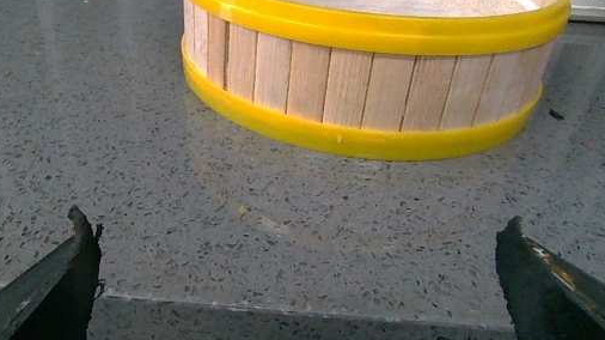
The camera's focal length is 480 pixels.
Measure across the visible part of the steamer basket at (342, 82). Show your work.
Real size ≈ 18.4 cm
Opposite edges: (185, 25), (545, 65)
Size in the image = √((545 − 185)² + (65 − 25)²) = 362 px
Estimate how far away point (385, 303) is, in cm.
15.6
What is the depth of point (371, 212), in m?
0.194
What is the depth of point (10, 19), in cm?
37.3
